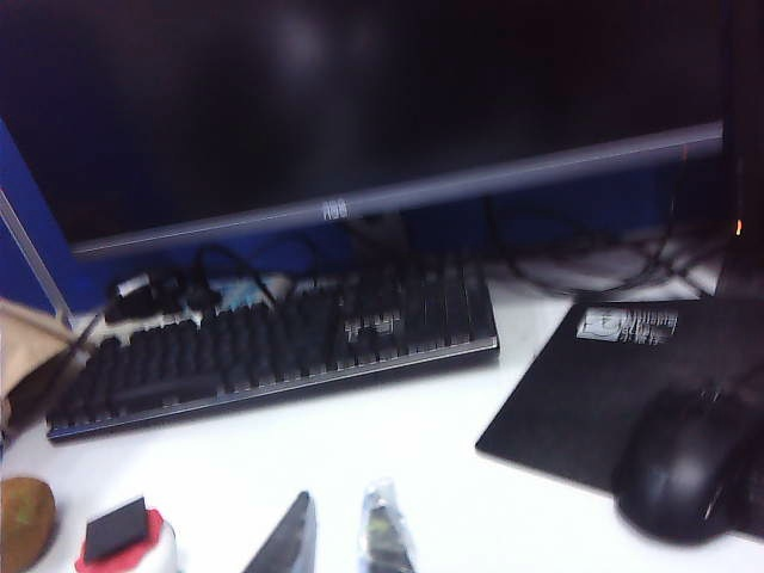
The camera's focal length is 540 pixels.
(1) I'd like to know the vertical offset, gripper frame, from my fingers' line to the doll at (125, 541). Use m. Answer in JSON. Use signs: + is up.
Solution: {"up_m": -0.206}
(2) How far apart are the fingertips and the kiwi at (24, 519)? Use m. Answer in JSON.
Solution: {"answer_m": 0.399}
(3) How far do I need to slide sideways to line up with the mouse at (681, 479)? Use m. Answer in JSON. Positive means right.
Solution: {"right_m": 0.158}
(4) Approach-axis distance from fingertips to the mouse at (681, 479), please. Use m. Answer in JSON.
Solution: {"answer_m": 0.130}
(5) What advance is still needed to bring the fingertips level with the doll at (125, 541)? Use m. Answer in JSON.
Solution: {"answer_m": 0.124}
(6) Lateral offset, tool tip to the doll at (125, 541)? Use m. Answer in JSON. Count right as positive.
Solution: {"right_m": -0.144}
